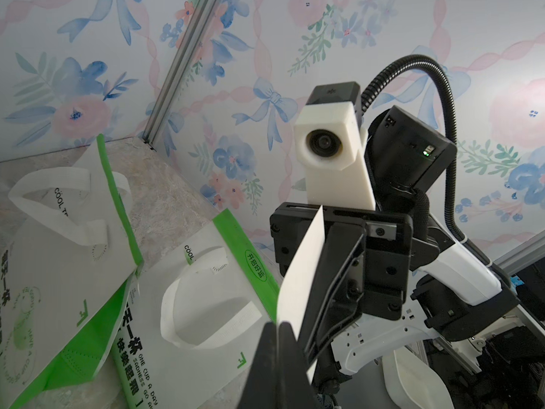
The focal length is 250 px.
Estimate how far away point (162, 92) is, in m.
0.777
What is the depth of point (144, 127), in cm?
82.2
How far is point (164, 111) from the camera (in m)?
0.812
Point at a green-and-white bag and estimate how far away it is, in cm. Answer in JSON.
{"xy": [72, 256], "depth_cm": 28.7}
